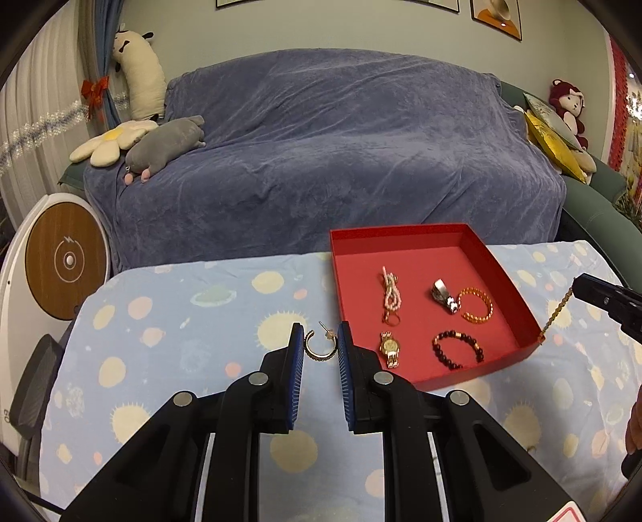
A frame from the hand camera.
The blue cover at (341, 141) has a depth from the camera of 87.4 centimeters.
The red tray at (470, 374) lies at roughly 20.9 centimeters from the camera.
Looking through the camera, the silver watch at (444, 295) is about 30.0 centimeters away.
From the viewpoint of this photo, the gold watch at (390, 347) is 25.7 centimeters away.
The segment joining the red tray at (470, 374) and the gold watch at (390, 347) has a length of 9.5 centimeters.
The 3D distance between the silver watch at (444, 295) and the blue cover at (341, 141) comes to 78.8 centimeters.
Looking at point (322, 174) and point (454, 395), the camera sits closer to point (454, 395).
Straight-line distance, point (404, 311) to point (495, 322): 13.7 centimeters.
